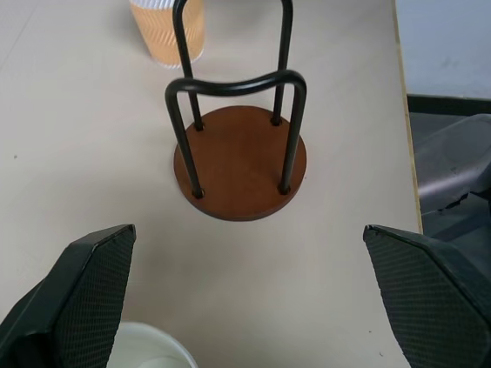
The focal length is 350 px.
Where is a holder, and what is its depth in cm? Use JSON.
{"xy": [240, 143], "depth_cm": 27.2}
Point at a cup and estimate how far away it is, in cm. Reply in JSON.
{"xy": [151, 13], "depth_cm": 28.5}
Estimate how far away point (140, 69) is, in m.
0.341
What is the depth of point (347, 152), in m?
0.274
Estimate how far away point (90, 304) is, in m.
0.071
